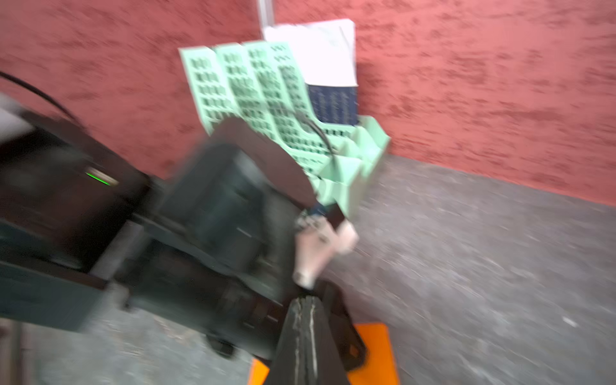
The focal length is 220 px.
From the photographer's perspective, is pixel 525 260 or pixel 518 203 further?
pixel 518 203

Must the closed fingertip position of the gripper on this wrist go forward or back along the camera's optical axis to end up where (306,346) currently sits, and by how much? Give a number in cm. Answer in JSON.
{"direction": "back", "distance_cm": 2.7}

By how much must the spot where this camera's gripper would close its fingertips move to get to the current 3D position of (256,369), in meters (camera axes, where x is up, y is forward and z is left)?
(-0.129, 0.135, 0.051)

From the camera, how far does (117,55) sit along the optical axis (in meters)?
0.451

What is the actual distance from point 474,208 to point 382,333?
0.299 metres

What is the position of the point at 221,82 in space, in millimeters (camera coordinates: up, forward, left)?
(172, 379, 145)

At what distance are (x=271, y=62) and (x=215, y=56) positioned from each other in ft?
0.522

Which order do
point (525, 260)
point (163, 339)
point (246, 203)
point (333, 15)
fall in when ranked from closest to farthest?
1. point (246, 203)
2. point (163, 339)
3. point (525, 260)
4. point (333, 15)

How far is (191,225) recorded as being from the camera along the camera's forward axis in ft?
0.341

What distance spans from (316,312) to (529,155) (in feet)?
1.911

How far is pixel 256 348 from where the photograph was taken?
13.9 centimetres

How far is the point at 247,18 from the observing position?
638 millimetres

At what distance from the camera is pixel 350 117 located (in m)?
0.530

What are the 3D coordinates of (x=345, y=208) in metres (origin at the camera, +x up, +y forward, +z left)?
(-0.031, 0.362, -0.069)

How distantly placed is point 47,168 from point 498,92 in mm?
621

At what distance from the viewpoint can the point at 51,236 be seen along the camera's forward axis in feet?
0.303

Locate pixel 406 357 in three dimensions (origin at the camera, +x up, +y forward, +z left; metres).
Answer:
(-0.167, 0.229, -0.110)

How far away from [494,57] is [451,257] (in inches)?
14.30

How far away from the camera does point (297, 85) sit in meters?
0.564

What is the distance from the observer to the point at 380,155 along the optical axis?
51.4 cm

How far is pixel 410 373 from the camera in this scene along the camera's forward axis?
0.715ft

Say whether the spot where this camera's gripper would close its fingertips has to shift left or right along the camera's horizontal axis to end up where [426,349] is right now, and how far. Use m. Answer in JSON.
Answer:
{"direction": "right", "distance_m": 0.132}

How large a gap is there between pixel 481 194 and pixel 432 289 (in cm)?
26.1

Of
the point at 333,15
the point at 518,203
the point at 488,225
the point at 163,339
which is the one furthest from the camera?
the point at 333,15

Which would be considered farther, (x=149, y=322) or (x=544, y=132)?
(x=544, y=132)

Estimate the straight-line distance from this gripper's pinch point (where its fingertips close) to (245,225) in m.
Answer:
0.046

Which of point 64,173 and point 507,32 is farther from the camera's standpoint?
point 507,32
